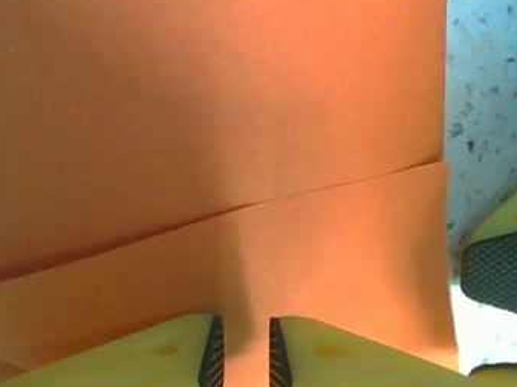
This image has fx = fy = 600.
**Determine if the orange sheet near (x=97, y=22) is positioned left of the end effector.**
yes

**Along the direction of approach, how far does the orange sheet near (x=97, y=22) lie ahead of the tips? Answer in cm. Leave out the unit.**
0.6

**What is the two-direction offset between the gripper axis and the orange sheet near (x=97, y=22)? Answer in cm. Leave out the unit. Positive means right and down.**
[-2.0, -5.0]

